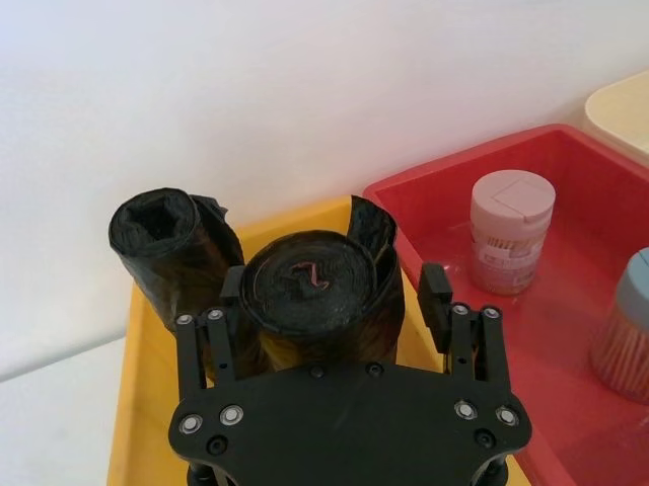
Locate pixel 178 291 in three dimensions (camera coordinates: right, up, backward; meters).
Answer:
(-0.066, -0.022, -0.182)

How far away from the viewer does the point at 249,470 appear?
91mm

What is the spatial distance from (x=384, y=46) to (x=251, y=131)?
0.355 ft

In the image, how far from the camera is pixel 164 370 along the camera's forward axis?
0.274 m

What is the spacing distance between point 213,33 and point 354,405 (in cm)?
21.6

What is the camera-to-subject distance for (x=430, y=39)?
0.282 m

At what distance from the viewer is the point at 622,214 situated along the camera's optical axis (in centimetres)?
29.7

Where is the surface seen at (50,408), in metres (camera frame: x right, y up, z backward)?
(-0.223, -0.134, -0.322)

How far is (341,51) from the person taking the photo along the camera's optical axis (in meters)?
0.262

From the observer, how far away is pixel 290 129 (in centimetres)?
27.8

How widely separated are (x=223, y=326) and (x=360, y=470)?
76 mm

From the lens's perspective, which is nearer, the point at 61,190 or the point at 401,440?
the point at 401,440

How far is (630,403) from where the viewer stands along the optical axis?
0.788ft

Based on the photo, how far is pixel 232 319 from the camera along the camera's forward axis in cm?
15.2

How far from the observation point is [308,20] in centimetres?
24.4

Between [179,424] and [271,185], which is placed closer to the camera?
[179,424]

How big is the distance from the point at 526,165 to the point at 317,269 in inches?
11.58

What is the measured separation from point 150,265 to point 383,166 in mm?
213

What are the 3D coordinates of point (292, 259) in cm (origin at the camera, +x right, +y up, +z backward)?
(-1.0, -0.5, -13.6)

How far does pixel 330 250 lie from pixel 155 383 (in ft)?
0.610

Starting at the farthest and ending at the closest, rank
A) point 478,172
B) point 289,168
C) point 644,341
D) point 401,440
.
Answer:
point 478,172 > point 289,168 > point 644,341 > point 401,440

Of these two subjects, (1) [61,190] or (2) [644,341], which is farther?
(1) [61,190]

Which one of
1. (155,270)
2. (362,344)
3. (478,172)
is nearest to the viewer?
(362,344)
